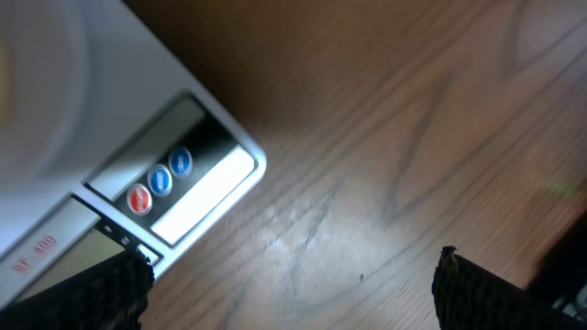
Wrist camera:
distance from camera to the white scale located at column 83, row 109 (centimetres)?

13.4

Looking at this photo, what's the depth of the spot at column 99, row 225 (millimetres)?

147

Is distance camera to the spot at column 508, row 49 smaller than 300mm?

Yes.

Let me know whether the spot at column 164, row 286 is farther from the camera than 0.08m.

Yes.

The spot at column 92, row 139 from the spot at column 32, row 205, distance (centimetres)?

4.1

